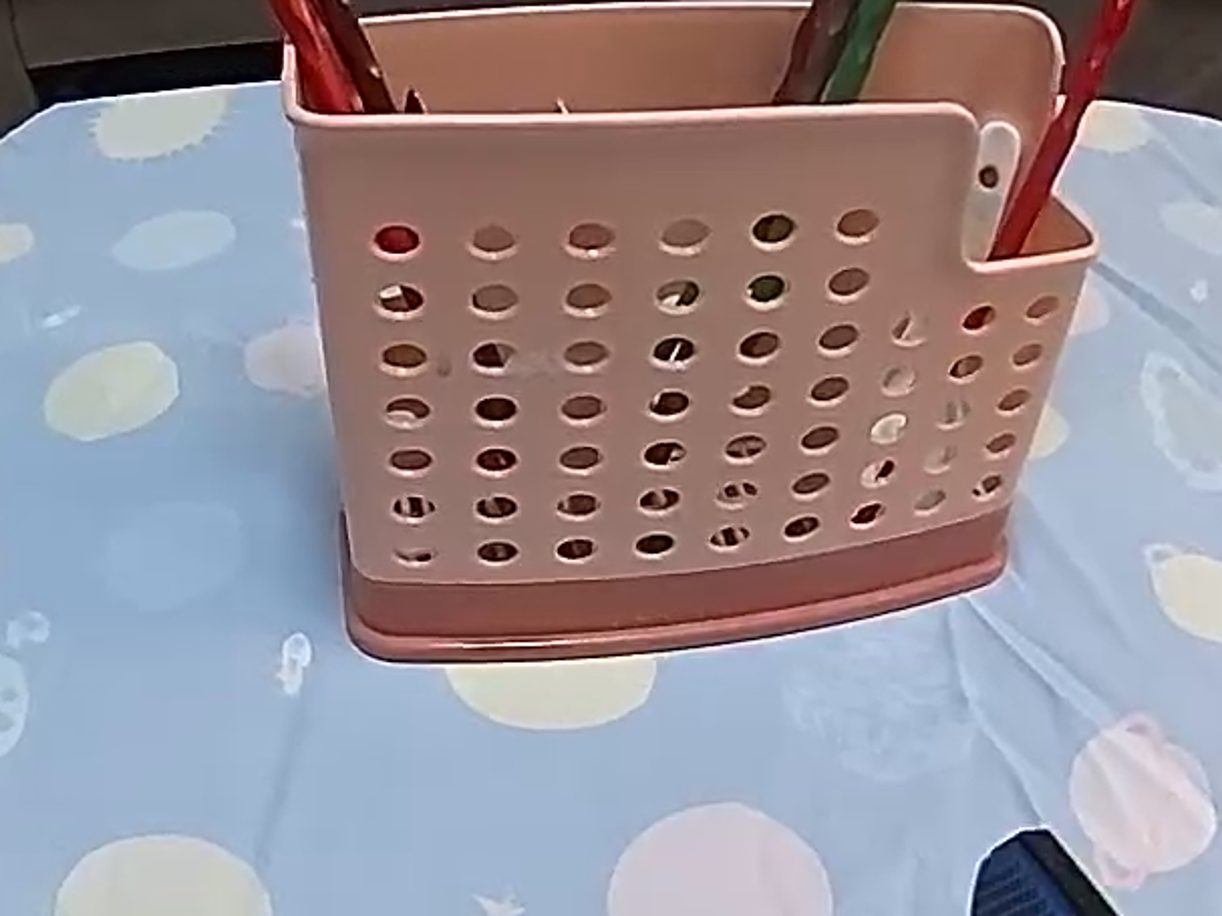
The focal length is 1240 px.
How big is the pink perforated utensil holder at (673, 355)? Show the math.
True size ≈ 15.7 cm
Edge pixels: (676, 4), (731, 636)
Apparent size = √((731 − 676)² + (636 − 4)²) = 634 px
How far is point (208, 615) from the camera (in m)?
0.324
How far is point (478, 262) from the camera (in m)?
0.241
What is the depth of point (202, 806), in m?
0.279
